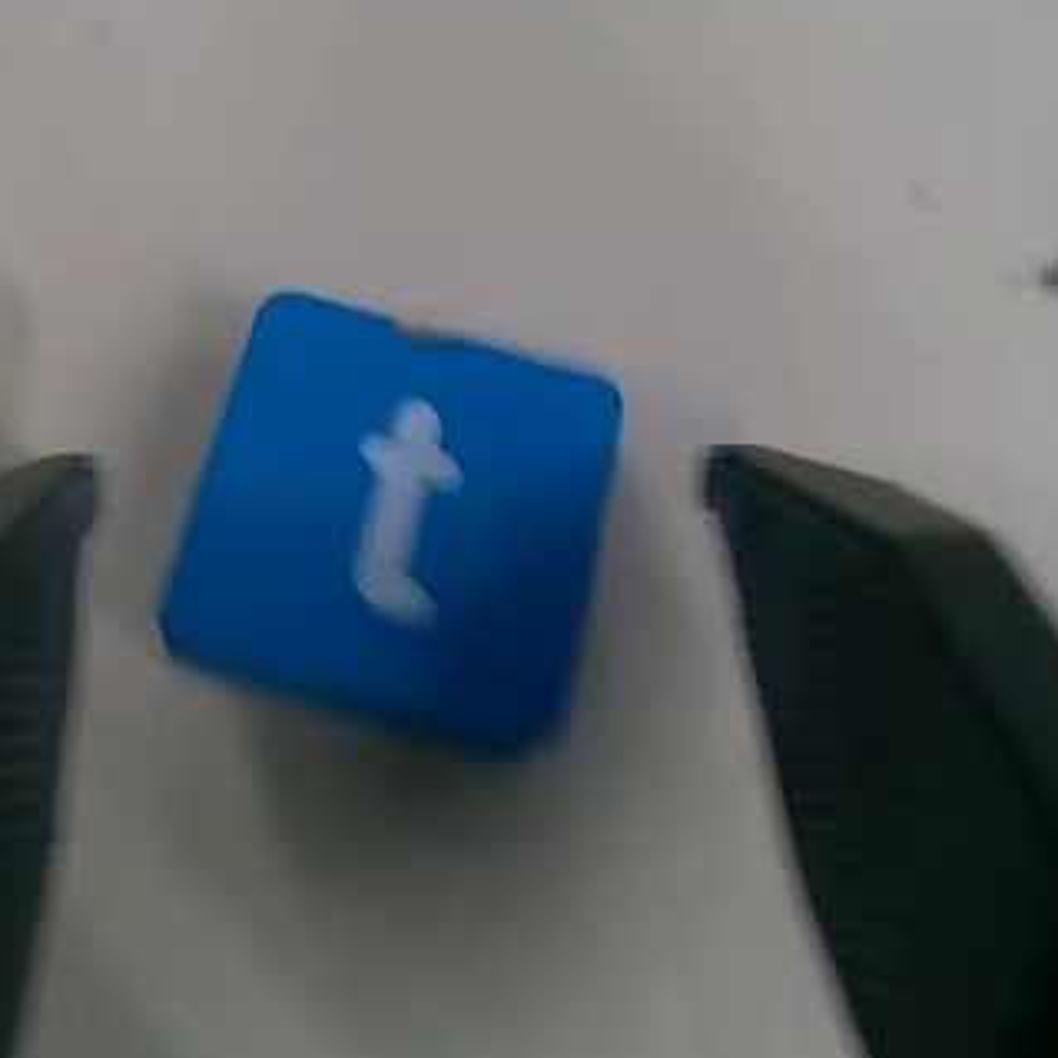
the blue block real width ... 31 mm
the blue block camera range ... 100 mm
